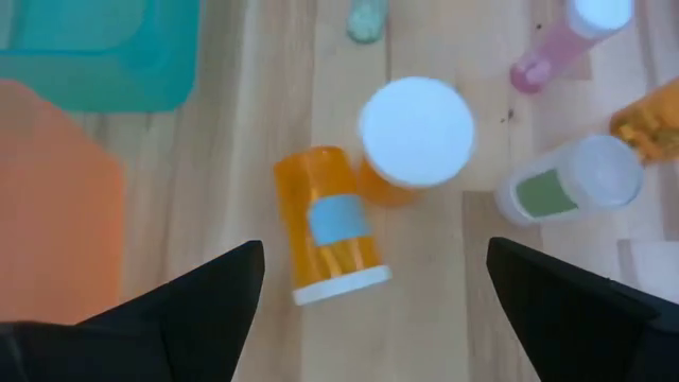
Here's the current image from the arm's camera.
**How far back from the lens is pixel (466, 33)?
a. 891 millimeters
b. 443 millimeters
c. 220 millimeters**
c

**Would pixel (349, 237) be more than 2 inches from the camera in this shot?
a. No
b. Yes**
b

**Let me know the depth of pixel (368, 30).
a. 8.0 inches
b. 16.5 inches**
a

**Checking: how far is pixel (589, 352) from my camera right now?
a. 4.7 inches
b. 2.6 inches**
b

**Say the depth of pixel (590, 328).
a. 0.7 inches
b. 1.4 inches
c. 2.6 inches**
c

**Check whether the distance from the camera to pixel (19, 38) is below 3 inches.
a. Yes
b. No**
b

